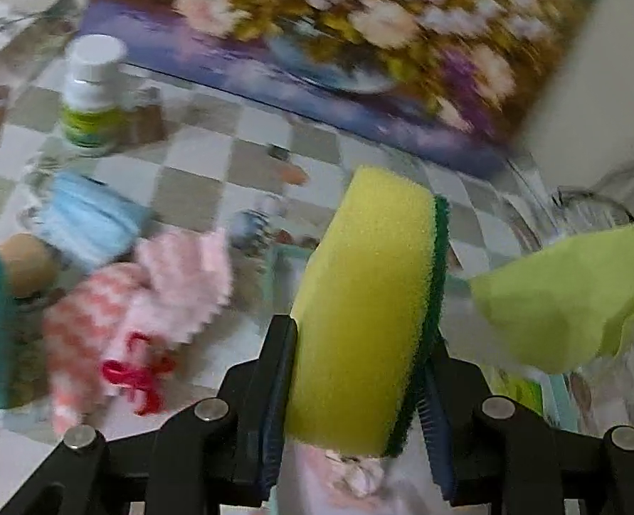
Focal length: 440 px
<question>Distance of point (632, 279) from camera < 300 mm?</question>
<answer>Yep.</answer>
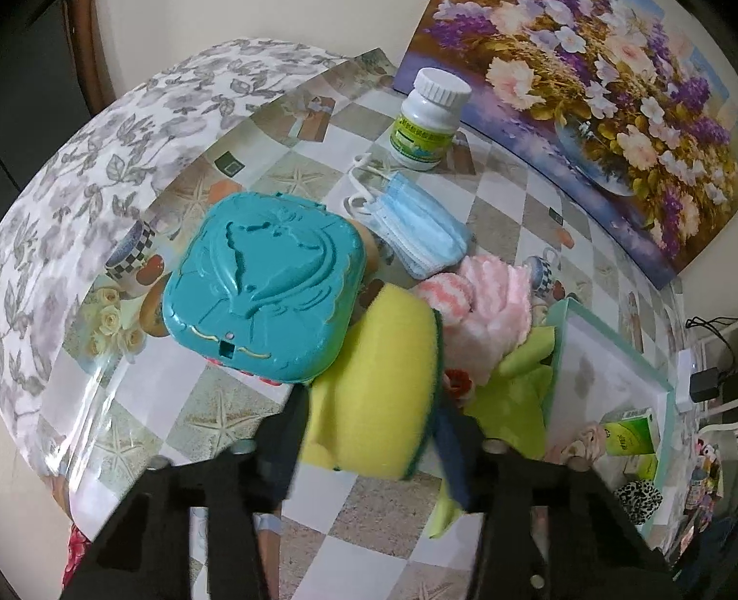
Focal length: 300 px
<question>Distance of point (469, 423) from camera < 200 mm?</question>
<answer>Yep.</answer>
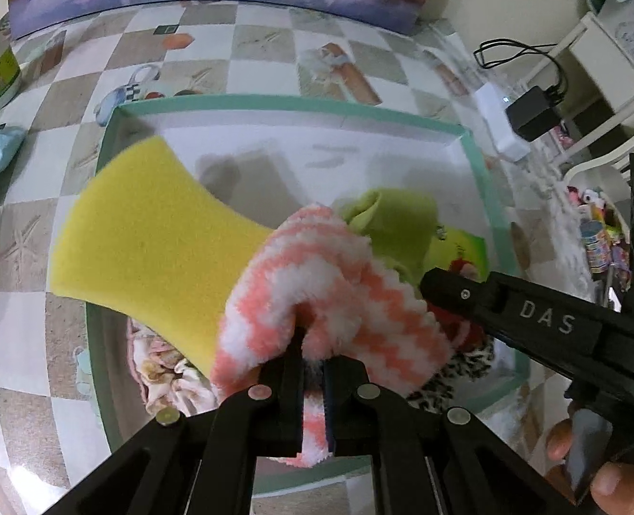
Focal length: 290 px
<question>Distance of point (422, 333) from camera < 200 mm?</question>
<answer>Yep.</answer>
